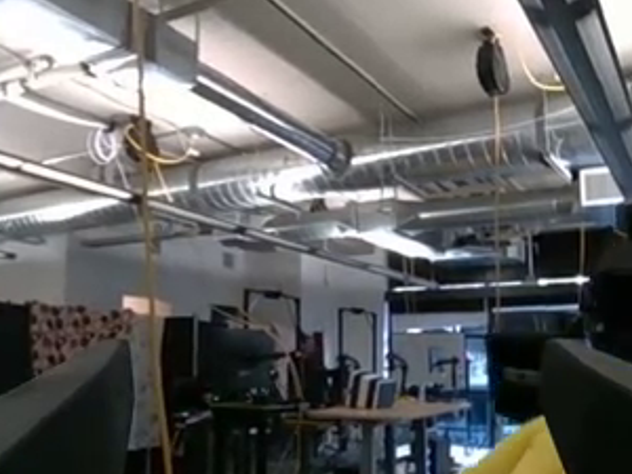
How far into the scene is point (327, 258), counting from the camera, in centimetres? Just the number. 519.3
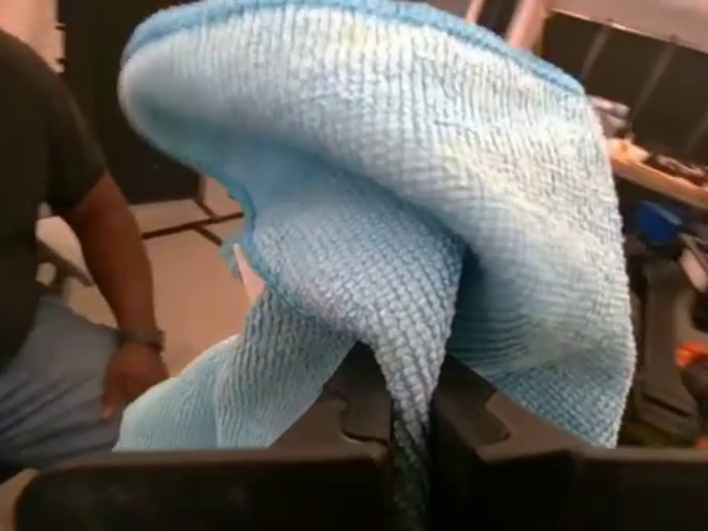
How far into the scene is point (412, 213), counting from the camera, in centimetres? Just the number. 8.9
